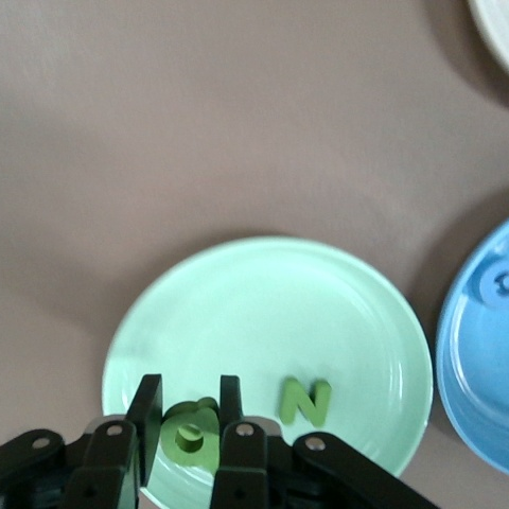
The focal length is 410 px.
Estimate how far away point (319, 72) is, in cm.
23.4
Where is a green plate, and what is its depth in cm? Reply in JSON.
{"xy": [265, 310], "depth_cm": 25.8}
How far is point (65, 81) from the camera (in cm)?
23.1
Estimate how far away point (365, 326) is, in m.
0.261
